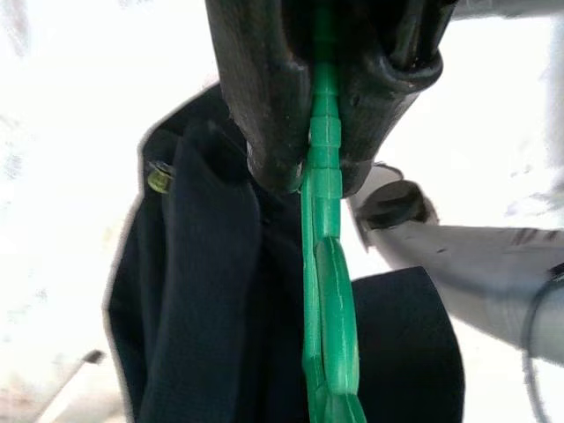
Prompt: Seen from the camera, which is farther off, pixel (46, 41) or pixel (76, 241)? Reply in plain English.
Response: It's pixel (76, 241).

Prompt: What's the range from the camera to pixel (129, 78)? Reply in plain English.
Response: 66.0 cm, roughly.

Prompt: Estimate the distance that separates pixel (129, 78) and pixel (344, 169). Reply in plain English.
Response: I get 70.4 cm.

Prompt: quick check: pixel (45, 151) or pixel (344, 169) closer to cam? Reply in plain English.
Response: The nearer one is pixel (344, 169).

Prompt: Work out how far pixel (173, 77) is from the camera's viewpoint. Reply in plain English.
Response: It's about 67.0 cm away.

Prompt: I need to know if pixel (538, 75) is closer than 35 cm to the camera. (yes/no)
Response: no

